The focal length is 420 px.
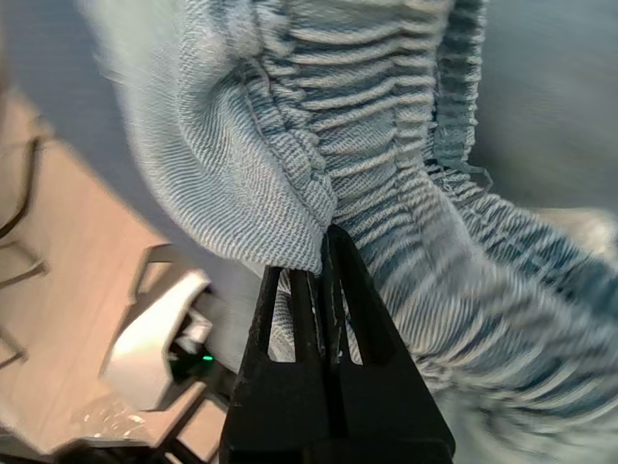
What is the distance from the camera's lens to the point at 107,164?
12.19 inches

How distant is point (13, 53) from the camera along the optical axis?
336mm

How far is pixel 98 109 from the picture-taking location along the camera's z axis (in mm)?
291

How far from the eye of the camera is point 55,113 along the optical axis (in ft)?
1.090

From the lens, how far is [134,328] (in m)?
0.867

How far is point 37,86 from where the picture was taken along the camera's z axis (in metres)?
0.333

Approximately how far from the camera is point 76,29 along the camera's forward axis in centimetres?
27.4

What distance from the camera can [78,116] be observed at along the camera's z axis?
0.310m

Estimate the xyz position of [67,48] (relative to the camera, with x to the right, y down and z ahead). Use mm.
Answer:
(-180, -137, 288)

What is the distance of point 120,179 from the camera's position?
304 millimetres
